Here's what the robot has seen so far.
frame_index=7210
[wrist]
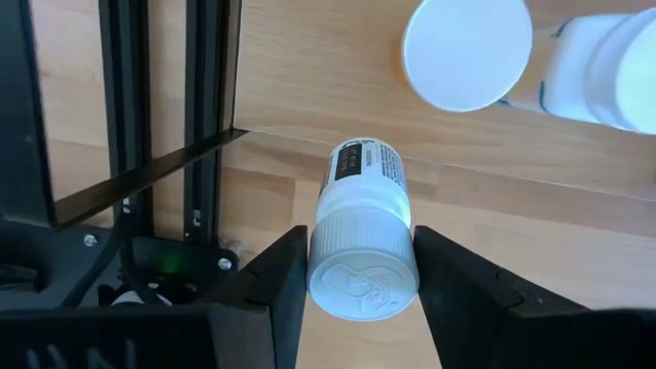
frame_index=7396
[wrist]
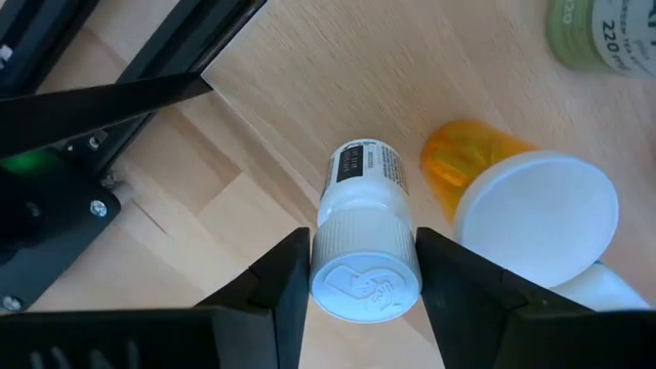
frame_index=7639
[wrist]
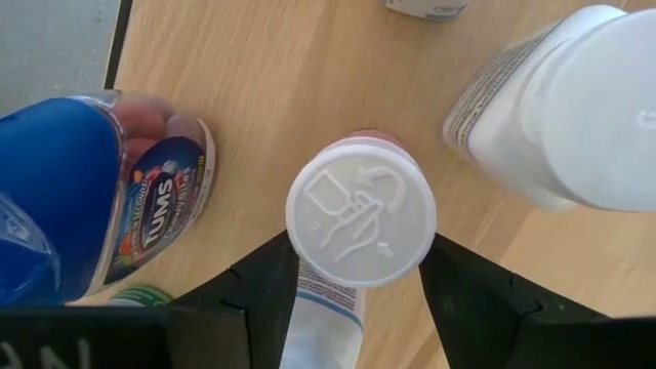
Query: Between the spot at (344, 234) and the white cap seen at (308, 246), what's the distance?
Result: ~0.010m
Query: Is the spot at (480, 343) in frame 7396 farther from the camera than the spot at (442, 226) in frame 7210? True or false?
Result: false
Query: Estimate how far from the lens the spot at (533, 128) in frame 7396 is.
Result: ~0.144m
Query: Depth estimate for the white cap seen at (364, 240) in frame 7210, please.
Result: ~0.094m
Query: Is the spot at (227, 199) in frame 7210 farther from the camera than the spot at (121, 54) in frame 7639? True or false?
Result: true
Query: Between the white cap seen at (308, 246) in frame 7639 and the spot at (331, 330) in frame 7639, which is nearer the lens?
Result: the white cap seen at (308, 246) in frame 7639
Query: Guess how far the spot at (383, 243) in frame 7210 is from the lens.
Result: ~0.094m
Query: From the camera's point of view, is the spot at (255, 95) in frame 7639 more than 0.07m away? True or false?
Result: true
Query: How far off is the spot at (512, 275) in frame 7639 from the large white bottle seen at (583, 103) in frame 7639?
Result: ~0.038m
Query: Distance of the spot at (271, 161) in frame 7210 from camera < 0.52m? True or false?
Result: true
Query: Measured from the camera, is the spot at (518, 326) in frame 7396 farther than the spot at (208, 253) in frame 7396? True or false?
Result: false
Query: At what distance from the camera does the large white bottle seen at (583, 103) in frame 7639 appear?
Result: ~0.063m
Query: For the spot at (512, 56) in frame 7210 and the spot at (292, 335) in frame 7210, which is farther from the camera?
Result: the spot at (512, 56) in frame 7210
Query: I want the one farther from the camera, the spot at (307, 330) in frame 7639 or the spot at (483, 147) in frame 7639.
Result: the spot at (307, 330) in frame 7639
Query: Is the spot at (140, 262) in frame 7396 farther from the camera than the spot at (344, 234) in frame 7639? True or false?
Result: true
